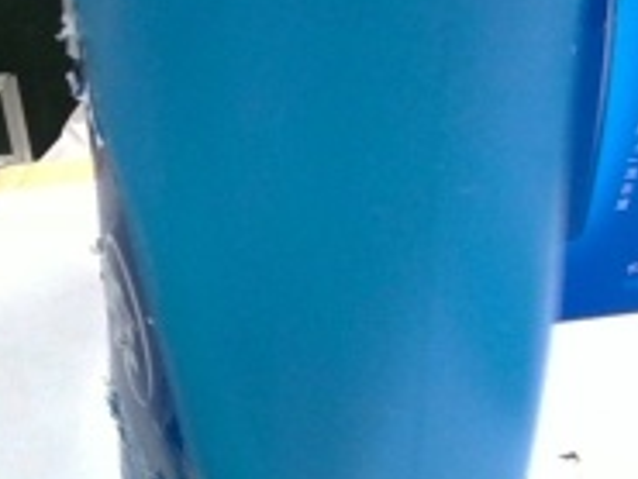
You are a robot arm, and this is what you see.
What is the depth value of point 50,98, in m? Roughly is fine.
Roughly 1.78 metres.
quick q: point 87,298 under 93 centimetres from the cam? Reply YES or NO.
YES
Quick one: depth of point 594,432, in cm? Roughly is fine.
Looks like 30 centimetres.
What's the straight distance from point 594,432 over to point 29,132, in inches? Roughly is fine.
Straight line: 69 inches.
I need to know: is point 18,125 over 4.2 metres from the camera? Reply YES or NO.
NO
